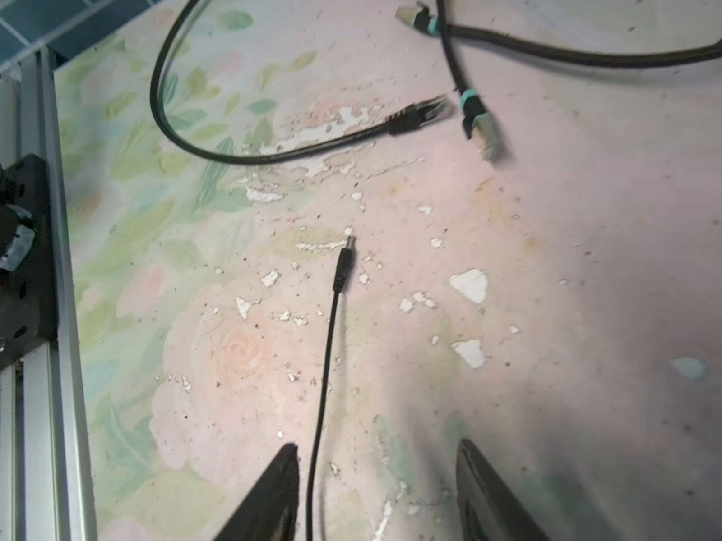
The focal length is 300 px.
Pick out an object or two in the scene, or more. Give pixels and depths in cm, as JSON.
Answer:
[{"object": "barrel plug", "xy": [346, 252], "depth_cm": 18.9}]

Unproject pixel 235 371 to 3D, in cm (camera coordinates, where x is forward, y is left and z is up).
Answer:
(18.5, 7.5, -5.8)

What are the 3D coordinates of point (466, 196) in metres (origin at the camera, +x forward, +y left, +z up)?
(0.189, -0.066, 0.042)

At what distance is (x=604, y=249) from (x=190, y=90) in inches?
14.13

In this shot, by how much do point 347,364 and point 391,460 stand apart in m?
0.049

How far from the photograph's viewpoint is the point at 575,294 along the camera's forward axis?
15.3 centimetres

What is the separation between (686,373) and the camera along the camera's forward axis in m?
0.129

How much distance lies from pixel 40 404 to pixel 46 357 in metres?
0.031

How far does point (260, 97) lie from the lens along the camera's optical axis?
274 mm

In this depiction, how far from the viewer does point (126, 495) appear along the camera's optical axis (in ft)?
0.574

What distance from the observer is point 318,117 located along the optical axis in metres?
0.247

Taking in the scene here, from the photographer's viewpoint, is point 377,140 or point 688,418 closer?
point 688,418

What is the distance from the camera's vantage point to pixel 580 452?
0.129 m

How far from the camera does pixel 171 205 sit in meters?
0.253

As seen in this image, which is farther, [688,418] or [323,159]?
[323,159]

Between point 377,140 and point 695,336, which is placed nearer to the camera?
point 695,336

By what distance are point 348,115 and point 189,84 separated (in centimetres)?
17.9

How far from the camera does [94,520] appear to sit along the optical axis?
0.573ft
